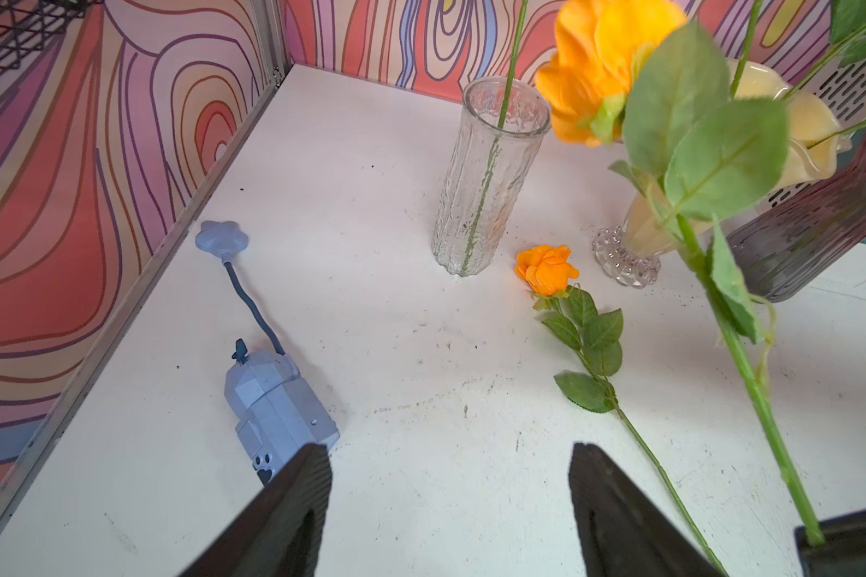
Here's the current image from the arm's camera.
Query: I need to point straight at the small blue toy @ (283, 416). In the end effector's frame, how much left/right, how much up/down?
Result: 12.2 centimeters left, then 13.5 centimeters down
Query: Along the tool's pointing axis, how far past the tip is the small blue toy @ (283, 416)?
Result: 13.2 centimeters
